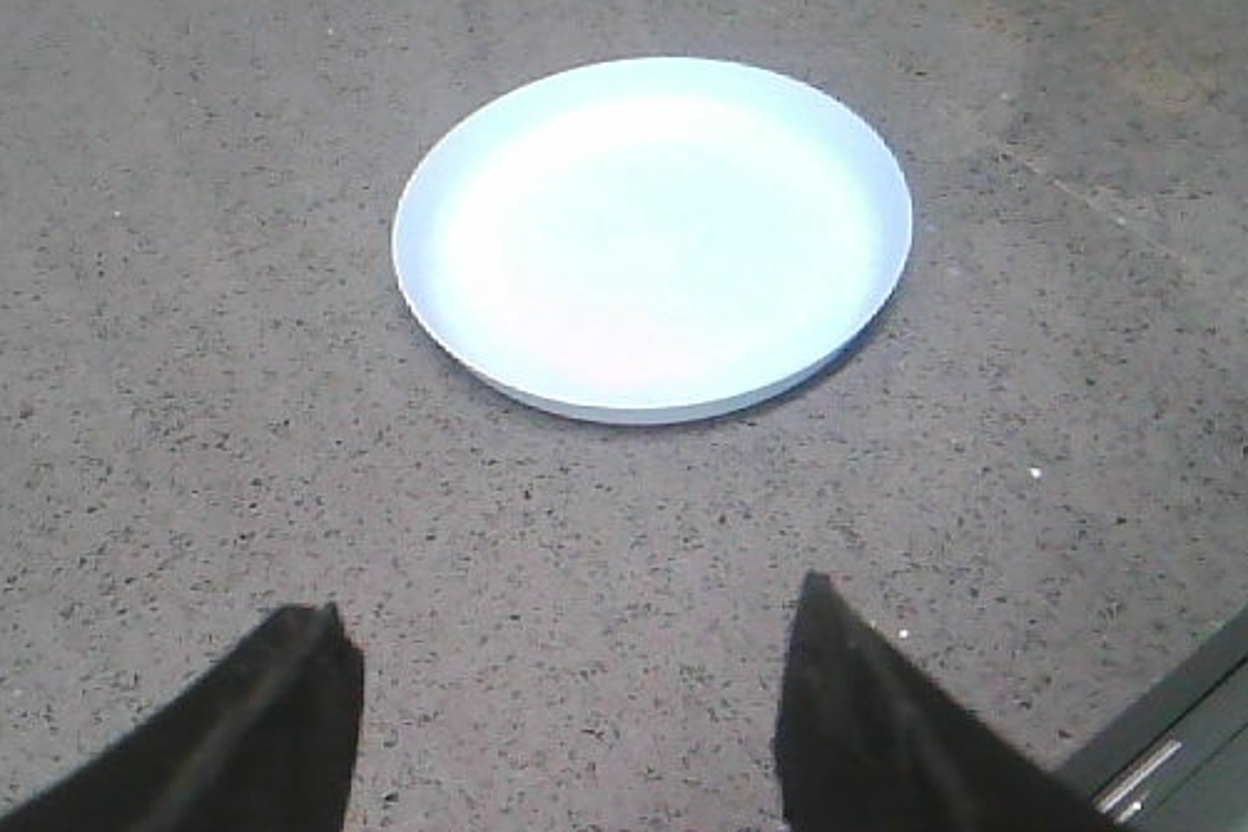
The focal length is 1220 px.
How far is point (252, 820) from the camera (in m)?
0.09
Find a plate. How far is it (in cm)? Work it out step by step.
Location: (636, 240)
Endpoints: (393, 262), (910, 219)
Size in the image = sqrt((910 - 393)**2 + (262 - 219)**2) = 519 px
Actual size ~ 18.1 cm
Distance from the camera = focal length * actual size / size in the image = 1220 * 18.1 / 519 = 42.5 cm
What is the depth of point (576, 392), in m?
0.40
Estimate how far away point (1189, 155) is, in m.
0.46
